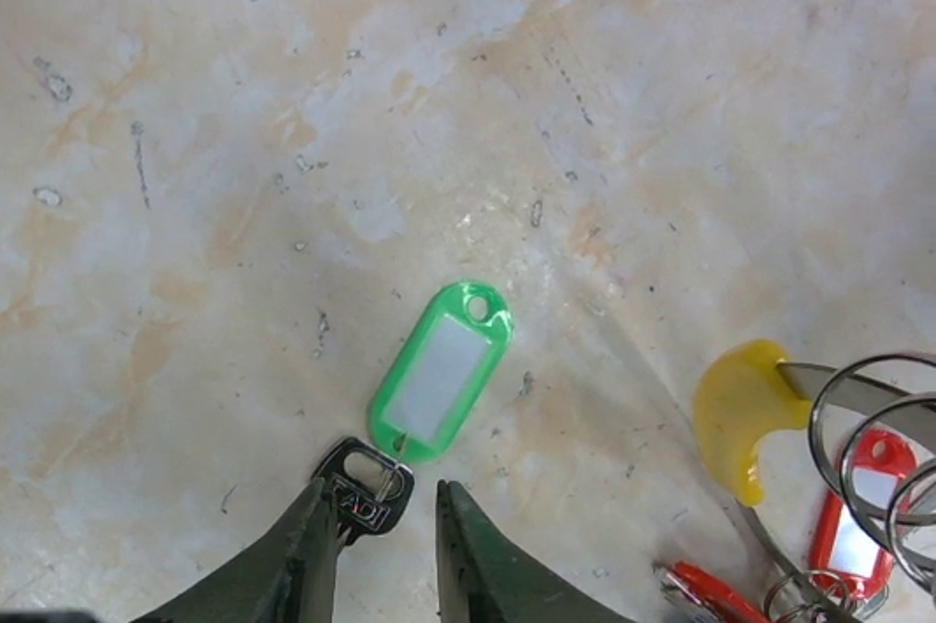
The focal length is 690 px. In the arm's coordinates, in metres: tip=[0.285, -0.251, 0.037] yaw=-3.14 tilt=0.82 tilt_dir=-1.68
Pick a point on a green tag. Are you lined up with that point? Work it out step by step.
Green tag: pixel (450, 357)
Going straight down, the gripper lands at: (377, 482)
Offset right in the image ≈ 0.018 m
Offset up in the image ≈ 0.031 m
Image right, in the arm's axes = (cos(yaw), sin(yaw)) = (cos(-3.14), sin(-3.14)) = (-1.000, -0.002)
Image up, in the arm's axes = (-sin(yaw), cos(yaw)) = (0.002, -1.000)
Move = offset right · image right + offset up · image up = 0.018 · (-1.000, -0.002) + 0.031 · (0.002, -1.000) = (-0.018, -0.031) m
Goal = tip + move = (0.285, -0.251) + (-0.018, -0.031) = (0.267, -0.282) m
Length of the move = √((-0.018)² + (-0.031)²) = 0.036 m
Lined up (within 0.02 m)? 0.036 ≥ 0.02, so no
